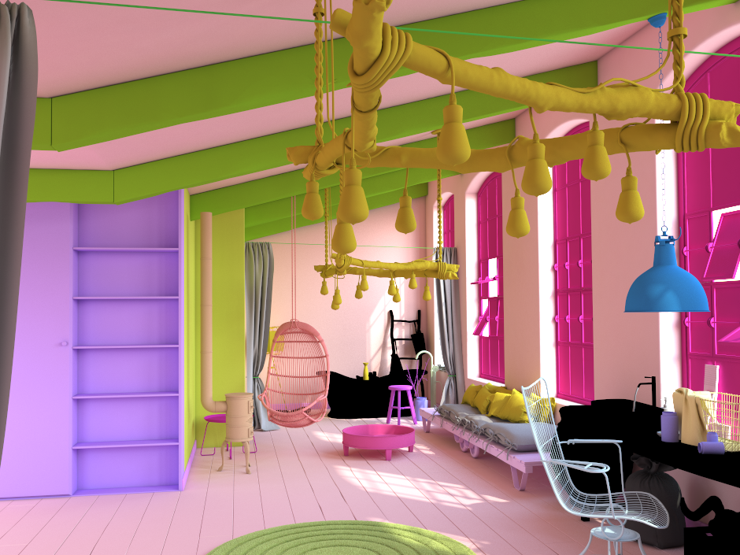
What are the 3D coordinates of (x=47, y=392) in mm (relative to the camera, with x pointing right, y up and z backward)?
(-3011, -1073, -6455)

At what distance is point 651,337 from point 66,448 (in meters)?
5.35

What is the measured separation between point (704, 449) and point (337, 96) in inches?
143

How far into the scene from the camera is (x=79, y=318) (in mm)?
6783

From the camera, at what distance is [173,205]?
7.01 m

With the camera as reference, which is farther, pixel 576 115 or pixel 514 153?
pixel 576 115

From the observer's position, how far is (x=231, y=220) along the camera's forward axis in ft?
29.7

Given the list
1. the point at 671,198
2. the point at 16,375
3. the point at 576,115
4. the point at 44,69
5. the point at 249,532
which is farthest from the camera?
the point at 576,115

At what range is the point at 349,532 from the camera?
17.1ft

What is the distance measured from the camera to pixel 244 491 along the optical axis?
6637mm

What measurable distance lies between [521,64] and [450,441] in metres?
5.03

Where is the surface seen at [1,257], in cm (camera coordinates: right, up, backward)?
(-124, 7, -233)

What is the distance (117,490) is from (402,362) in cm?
677

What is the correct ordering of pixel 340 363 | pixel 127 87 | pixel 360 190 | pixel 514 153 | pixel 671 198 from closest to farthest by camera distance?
pixel 360 190, pixel 514 153, pixel 127 87, pixel 671 198, pixel 340 363

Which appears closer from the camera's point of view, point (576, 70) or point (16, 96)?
point (16, 96)

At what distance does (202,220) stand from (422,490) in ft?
12.0

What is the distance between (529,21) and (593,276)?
310 centimetres

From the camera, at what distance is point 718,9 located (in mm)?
5135

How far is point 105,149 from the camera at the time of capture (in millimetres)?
5275

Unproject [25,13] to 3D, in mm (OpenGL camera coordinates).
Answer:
(-1173, 898, -2380)

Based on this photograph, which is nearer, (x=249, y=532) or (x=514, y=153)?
(x=514, y=153)

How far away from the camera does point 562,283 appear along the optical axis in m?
7.99

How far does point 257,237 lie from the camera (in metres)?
12.2
